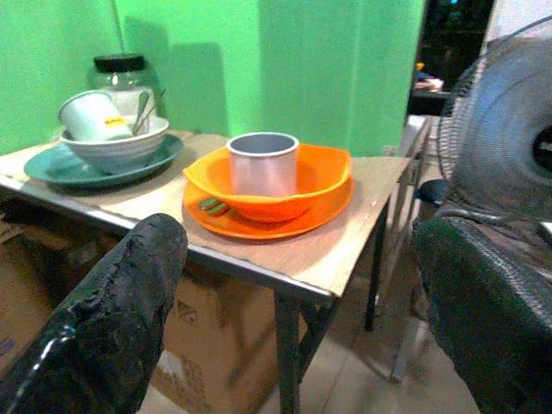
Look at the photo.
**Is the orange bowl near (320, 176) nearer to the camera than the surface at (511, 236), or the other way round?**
The orange bowl near (320, 176).

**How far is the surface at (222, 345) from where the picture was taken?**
0.643 m.

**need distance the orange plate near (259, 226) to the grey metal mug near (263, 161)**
0.068 m.

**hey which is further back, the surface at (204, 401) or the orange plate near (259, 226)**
The surface at (204, 401).

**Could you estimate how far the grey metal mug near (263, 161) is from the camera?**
0.367 m.

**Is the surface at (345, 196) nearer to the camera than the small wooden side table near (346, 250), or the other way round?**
The small wooden side table near (346, 250).

